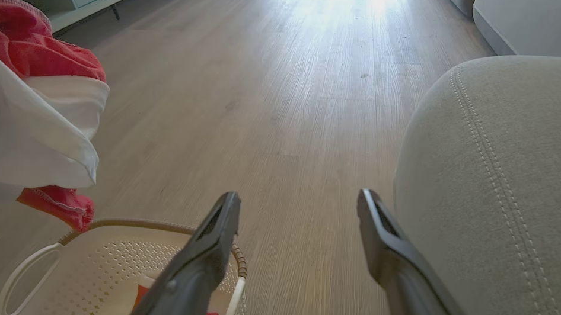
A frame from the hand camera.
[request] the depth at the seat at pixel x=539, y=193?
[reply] In this image, the depth of the seat at pixel x=539, y=193 is roughly 21 centimetres.
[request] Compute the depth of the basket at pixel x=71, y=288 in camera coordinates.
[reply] The basket at pixel x=71, y=288 lies at roughly 46 centimetres from the camera.
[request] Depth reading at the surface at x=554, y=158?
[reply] The camera is separated from the surface at x=554, y=158 by 22 centimetres.
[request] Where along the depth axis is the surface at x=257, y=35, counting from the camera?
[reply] The range from the camera to the surface at x=257, y=35 is 143 centimetres.
